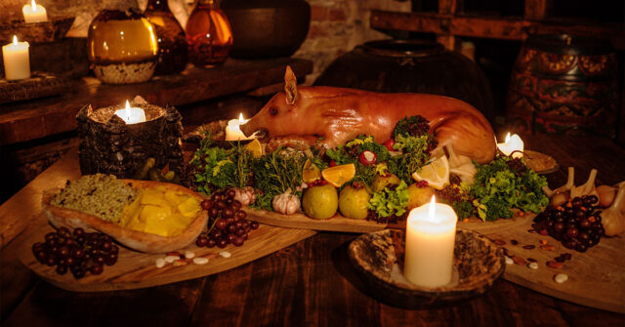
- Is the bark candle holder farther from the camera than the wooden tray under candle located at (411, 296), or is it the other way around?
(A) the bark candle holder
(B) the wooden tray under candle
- (A) the bark candle holder
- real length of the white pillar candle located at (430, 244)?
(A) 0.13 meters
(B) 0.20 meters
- (A) 0.13 meters
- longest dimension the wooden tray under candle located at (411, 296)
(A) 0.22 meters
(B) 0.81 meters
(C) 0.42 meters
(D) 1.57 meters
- (A) 0.22 meters
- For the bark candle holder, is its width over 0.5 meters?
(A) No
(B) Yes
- (A) No
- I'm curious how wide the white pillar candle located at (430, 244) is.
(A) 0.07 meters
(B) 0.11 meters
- (A) 0.07 meters
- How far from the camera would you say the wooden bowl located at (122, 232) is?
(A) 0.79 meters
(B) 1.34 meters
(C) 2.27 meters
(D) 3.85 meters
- (B) 1.34 meters
